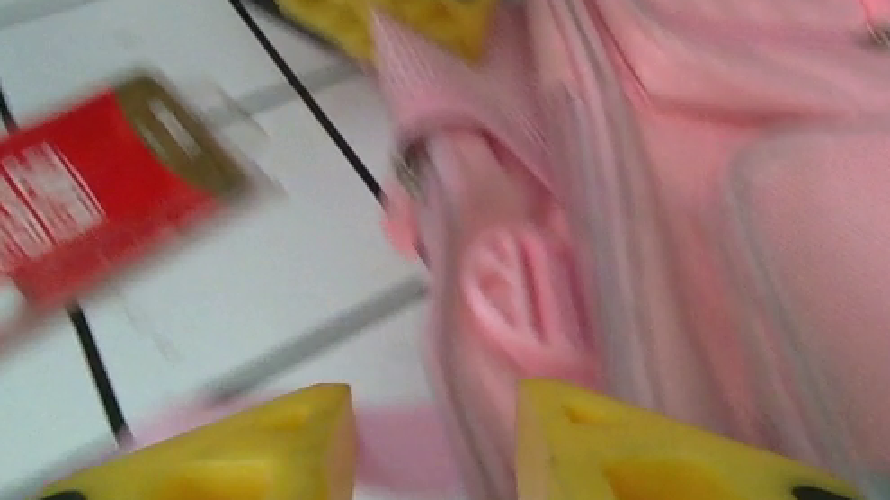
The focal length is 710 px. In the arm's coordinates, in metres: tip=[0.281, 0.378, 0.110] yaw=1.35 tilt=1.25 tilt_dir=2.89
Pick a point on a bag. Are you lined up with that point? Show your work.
Bag: at (739, 112)
Where the gripper would land if lowered vertically: below the picture
Offset right in the picture ≈ 0.090 m
Offset up in the picture ≈ 0.105 m
Picture right, in the arm's axes = (cos(yaw), sin(yaw)) = (cos(1.35), sin(1.35)) = (0.219, 0.976)
Picture up, in the arm's axes = (-sin(yaw), cos(yaw)) = (-0.976, 0.219)
Move = offset right * picture right + offset up * picture up = 0.090 * (0.219, 0.976) + 0.105 * (-0.976, 0.219) = (-0.083, 0.111) m
Target = tip + move = (0.281, 0.378) + (-0.083, 0.111) = (0.198, 0.489) m
Length of the move = sqrt((-0.083)^2 + 0.111^2) = 0.139 m
Lined up (within 0.02 m)? 0.139 >= 0.02, so no
